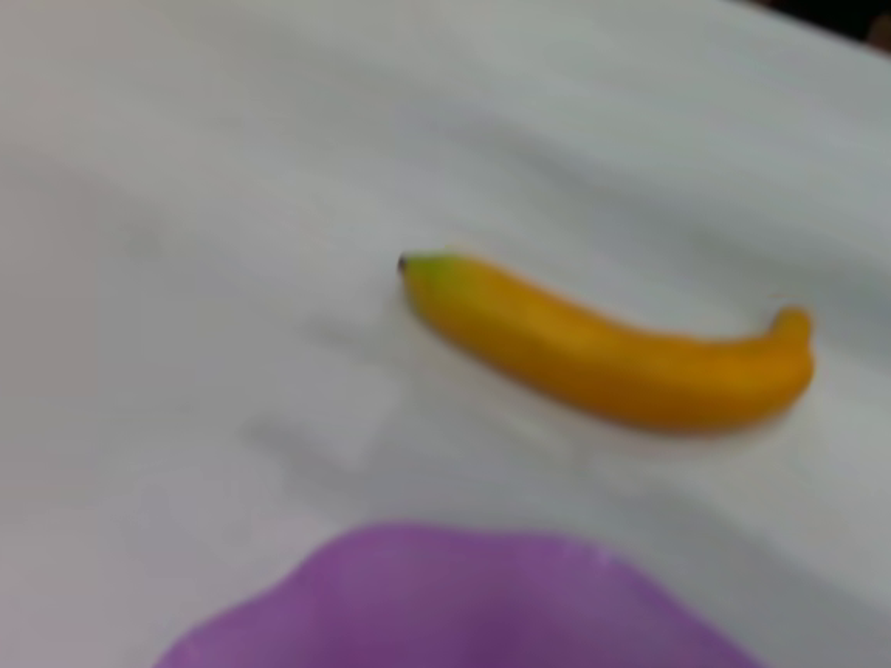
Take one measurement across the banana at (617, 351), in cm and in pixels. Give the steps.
Physical size ≈ 16.4 cm
Edge pixels: (423, 321), (810, 382)
Apparent size = sqrt((810 - 423)^2 + (382 - 321)^2) = 392 px
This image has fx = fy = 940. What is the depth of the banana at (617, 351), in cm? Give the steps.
Distance from the camera = focal length * physical size / apparent size = 940 * 16.4 / 392 = 39.3 cm
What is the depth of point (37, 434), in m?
0.37
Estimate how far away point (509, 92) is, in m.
0.53
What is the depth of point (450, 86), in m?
0.53
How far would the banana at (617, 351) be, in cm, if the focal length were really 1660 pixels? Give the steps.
Distance from the camera = focal length * physical size / apparent size = 1660 * 16.4 / 392 = 69.4 cm
